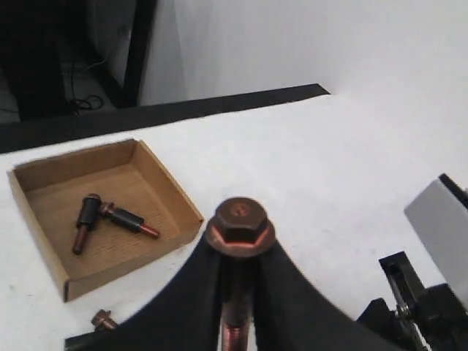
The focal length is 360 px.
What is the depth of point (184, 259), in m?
0.42
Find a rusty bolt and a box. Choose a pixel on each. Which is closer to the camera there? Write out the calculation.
Rusty bolt: at (239, 230), depth ≈ 9.6 cm
Box: at (122, 171), depth ≈ 48.6 cm
Depths: 9.6 < 48.6
Answer: rusty bolt
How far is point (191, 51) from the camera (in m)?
1.27
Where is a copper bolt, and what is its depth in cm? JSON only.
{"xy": [101, 321], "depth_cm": 32.7}
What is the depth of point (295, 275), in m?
0.09
